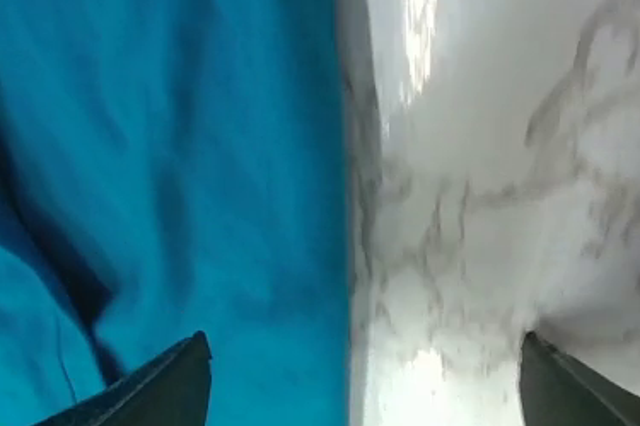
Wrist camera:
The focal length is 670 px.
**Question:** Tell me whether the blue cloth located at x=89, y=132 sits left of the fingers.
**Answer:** yes

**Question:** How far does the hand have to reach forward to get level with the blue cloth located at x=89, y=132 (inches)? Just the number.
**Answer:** 2.1

